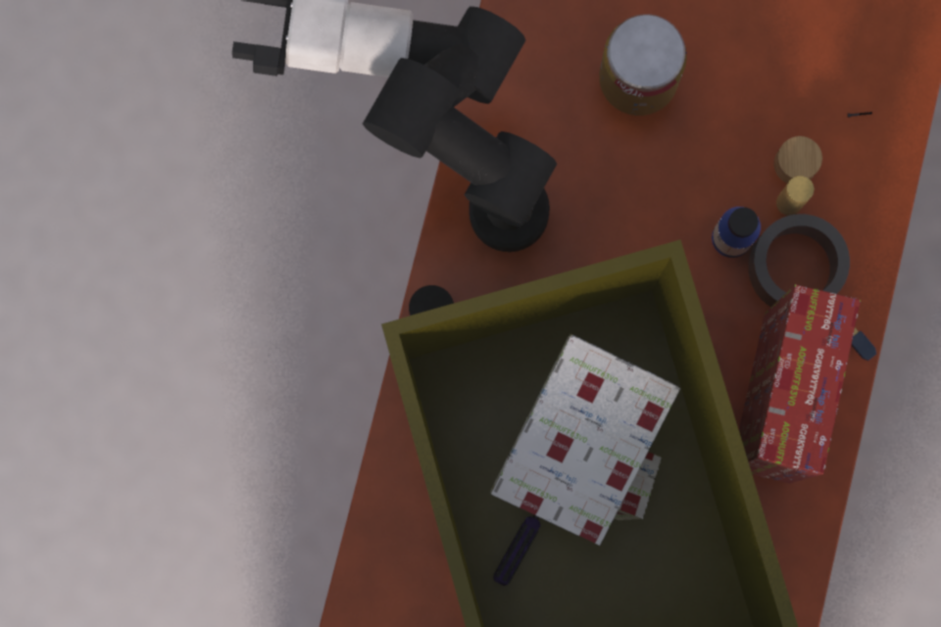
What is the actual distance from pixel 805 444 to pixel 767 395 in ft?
0.207

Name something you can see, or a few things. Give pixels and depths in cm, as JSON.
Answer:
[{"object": "book", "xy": [584, 439], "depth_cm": 185.1}, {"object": "screwdriver", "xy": [517, 551], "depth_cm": 194.7}]

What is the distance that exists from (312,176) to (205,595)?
0.614m

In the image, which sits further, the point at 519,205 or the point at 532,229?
the point at 532,229

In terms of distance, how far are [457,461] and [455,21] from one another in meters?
0.930

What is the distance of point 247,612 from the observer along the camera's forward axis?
101.95 inches

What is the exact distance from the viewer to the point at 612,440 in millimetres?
1853

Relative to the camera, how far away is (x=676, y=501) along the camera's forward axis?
6.462 feet

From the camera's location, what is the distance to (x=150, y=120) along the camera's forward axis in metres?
2.687

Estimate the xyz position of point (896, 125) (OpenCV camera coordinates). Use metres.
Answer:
(0.465, -0.205, 2.025)

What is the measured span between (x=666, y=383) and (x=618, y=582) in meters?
0.244

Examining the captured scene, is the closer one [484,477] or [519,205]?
[519,205]

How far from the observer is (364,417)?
2.625 metres

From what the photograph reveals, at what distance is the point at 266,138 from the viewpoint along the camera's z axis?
105.56 inches

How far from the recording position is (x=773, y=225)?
1963mm

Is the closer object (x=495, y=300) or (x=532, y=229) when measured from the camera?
(x=495, y=300)

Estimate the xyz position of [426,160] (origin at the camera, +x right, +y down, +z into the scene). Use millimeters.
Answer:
(-63, -221, 2674)

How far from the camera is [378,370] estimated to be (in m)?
2.633
